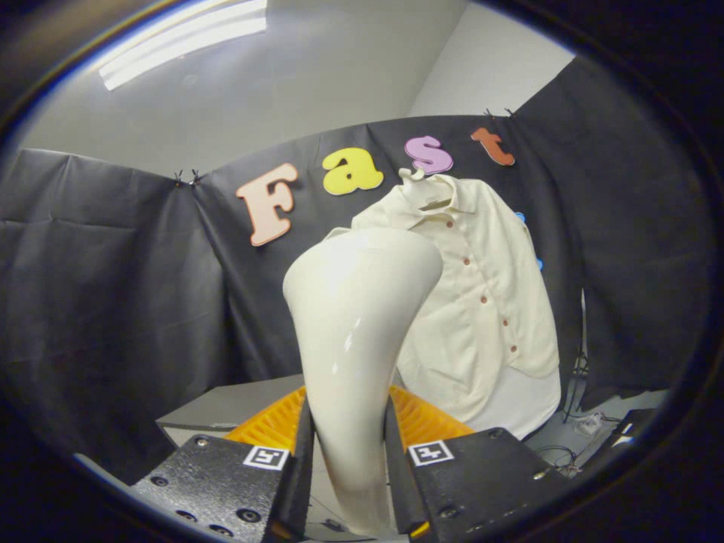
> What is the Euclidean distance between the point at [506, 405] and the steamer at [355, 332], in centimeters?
~52.4 centimeters
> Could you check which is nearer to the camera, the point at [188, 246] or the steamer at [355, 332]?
The steamer at [355, 332]
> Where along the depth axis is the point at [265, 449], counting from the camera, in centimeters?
~5.9 centimeters
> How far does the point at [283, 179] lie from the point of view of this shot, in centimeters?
~81.5 centimeters
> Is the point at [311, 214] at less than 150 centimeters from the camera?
Yes
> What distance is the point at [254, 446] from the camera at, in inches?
~2.3 inches
